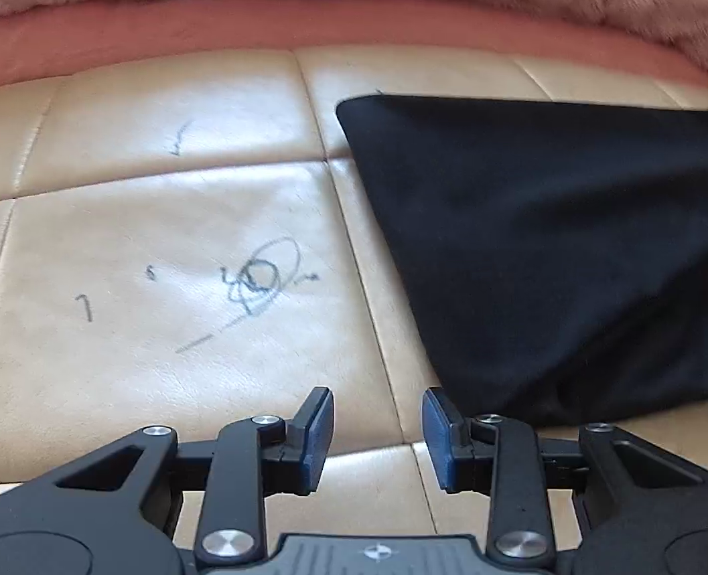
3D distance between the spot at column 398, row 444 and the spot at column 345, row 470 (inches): 0.9
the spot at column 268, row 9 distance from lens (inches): 15.7
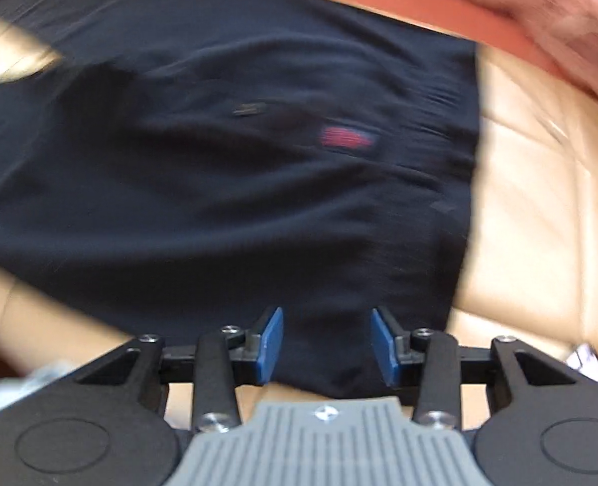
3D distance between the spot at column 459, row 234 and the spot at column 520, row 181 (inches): 3.5
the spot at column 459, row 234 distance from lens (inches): 8.6
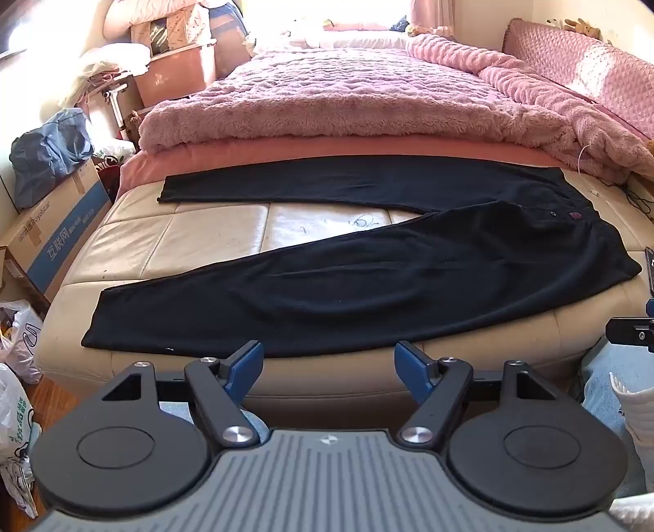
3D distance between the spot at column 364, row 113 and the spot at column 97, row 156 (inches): 52.4
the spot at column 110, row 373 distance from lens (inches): 12.1
